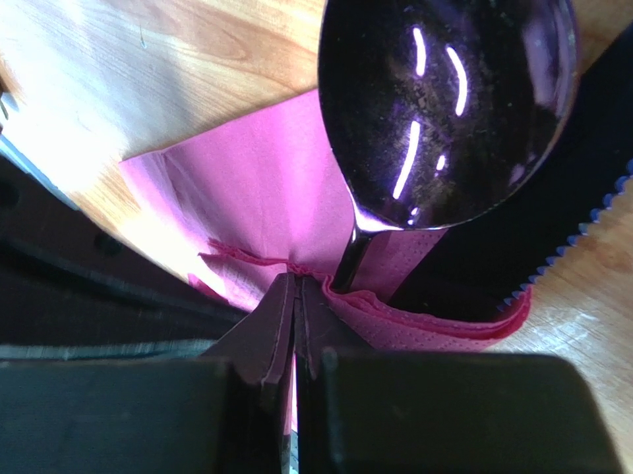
> The spot at pixel (x=363, y=28) is how far from the spot at pixel (x=27, y=355) in millimetres? A rough figure will do. Digits only.
114
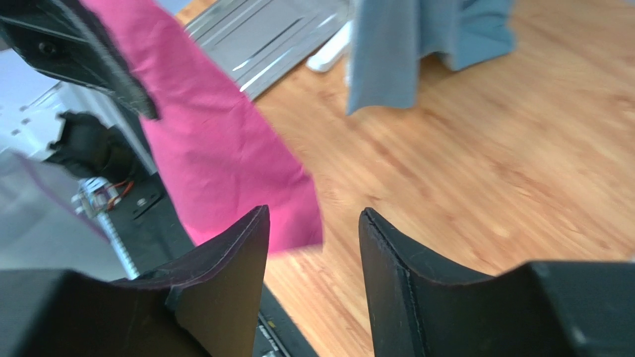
> The spot at pixel (x=374, y=15) is how far from the spot at pixel (x=507, y=98) in millimetres? A rough figure will do. Digits only.
316
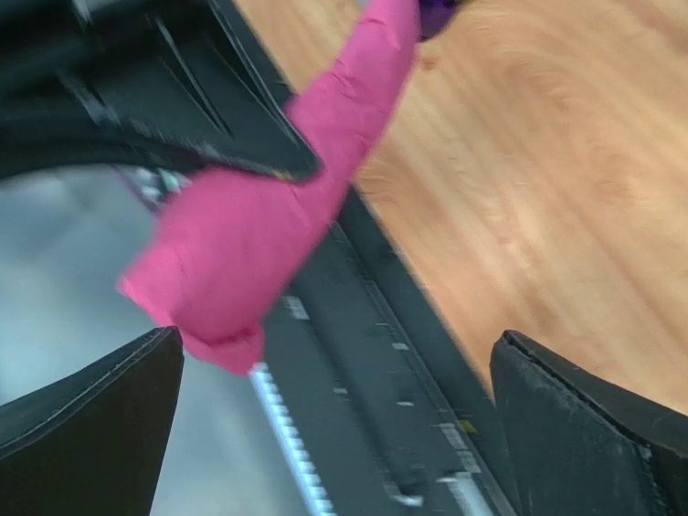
> The spot at pixel (x=216, y=173) is how far from the spot at pixel (x=163, y=357) in millimetres? A rough figure will do. Digits only.
100
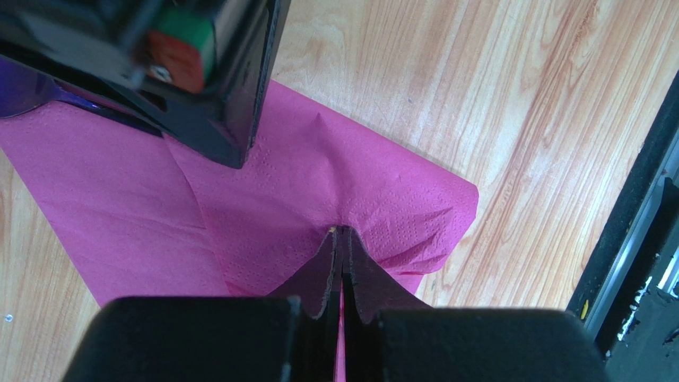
> The spot at pixel (x=470, y=61) is how far from the spot at pixel (x=660, y=317) in millimetres? A rough figure will do. Digits only.
185
